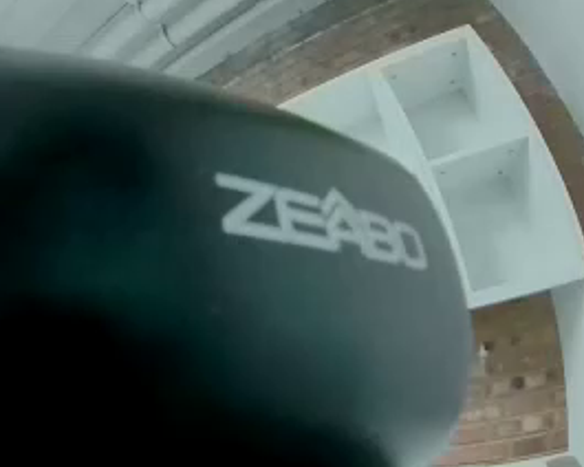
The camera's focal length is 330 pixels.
Point (128, 31) lies at roughly 1.21 m from the camera.
Between point (168, 38) and point (320, 104), the lens is nearest to point (320, 104).
Behind point (344, 117), at a greater camera distance, sits point (219, 31), by 0.26 m.
The estimated distance from point (219, 31) to point (344, 117) is 0.71 m.
Checking point (197, 23) against point (428, 168), the farther from the camera turns out to be point (197, 23).
